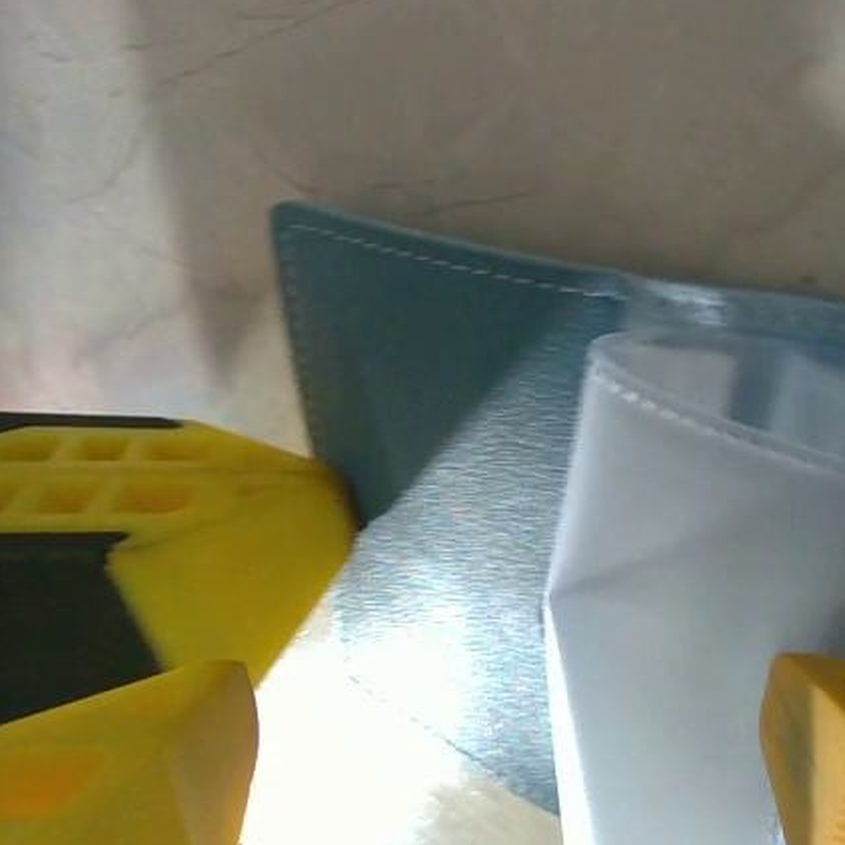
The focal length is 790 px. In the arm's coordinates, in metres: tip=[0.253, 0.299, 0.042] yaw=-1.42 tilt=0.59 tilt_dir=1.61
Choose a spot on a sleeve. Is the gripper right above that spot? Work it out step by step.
Sleeve: pixel (726, 616)
Spot straight below the gripper: (599, 598)
Offset right in the picture ~ 0.018 m
Offset up in the picture ~ 0.004 m
Picture right, in the arm's axes = (cos(yaw), sin(yaw)) = (cos(-1.42), sin(-1.42)) = (0.150, -0.989)
Picture up, in the arm's axes = (-sin(yaw), cos(yaw)) = (0.989, 0.150)
Move = offset right * picture right + offset up * picture up = 0.018 * (0.150, -0.989) + 0.004 * (0.989, 0.150) = (0.007, -0.017) m
New position = tip + move = (0.253, 0.299) + (0.007, -0.017) = (0.260, 0.282) m
Distance to move = sqrt(0.007**2 + (-0.017)**2) = 0.018 m
Lined up (within 0.02 m)? 0.018 < 0.02, so yes
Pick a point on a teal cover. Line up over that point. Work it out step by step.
Teal cover: pixel (434, 394)
Spot straight below the gripper: (599, 598)
Offset right in the picture ~ -0.032 m
Offset up in the picture ~ 0.023 m
Picture right, in the arm's axes = (cos(yaw), sin(yaw)) = (cos(-1.42), sin(-1.42)) = (0.150, -0.989)
Picture up, in the arm's axes = (-sin(yaw), cos(yaw)) = (0.989, 0.150)
Move = offset right * picture right + offset up * picture up = -0.032 * (0.150, -0.989) + 0.023 * (0.989, 0.150) = (0.018, 0.035) m
New position = tip + move = (0.253, 0.299) + (0.018, 0.035) = (0.271, 0.334) m
Distance to move = sqrt(0.018**2 + 0.035**2) = 0.039 m
Lined up before the move (within 0.02 m)? 0.039 >= 0.02, so no
